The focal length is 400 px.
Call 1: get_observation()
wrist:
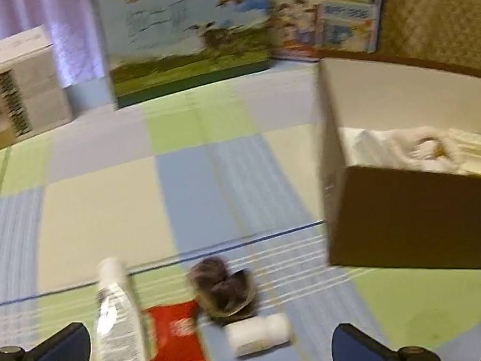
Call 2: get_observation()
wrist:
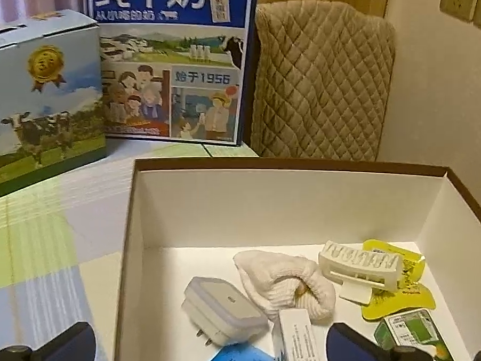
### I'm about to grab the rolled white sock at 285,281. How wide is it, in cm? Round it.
5

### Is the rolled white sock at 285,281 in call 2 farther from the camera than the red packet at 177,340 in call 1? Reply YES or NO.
YES

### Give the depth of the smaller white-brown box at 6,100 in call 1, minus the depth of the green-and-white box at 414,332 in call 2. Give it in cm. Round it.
16

